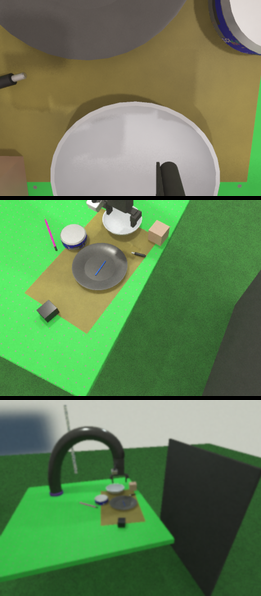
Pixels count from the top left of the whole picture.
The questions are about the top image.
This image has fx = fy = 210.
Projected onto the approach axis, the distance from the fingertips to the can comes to 0.05 meters.
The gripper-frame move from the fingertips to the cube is 0.08 meters left, 0.05 meters down and 0.06 meters forward.
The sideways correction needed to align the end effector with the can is 0.11 meters right.
